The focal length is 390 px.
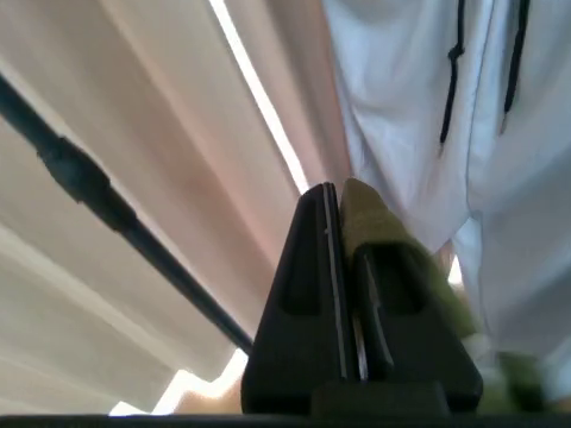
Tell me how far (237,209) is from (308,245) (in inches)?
23.23

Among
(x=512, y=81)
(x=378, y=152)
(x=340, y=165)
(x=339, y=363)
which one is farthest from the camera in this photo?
(x=340, y=165)

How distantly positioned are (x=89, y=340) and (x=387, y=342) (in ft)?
3.014

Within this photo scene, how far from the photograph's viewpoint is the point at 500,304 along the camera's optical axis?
433 mm

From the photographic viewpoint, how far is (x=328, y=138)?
21.53 inches

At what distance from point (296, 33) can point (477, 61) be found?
24.8cm

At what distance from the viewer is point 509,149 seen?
26.0 centimetres

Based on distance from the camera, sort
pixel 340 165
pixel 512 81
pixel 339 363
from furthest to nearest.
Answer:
pixel 340 165 > pixel 512 81 > pixel 339 363

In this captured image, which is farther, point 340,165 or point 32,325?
point 32,325

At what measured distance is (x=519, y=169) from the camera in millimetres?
263

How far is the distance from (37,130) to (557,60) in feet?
1.110

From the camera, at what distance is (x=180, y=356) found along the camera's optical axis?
2.959 feet

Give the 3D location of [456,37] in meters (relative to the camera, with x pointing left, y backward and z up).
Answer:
(-0.118, -0.261, 0.122)

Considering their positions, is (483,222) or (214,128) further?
(214,128)

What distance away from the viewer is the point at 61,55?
432 millimetres

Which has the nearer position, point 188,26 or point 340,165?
point 188,26

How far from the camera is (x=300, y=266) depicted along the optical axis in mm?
95

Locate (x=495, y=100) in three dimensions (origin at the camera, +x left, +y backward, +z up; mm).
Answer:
(-140, -251, 76)

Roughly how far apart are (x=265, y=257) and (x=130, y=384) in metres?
0.525

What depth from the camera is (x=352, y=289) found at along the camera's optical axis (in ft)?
0.302

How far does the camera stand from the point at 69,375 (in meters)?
0.882

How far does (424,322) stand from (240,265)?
0.698 m

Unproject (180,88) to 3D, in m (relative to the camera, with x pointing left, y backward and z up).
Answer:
(0.133, -0.503, 0.160)
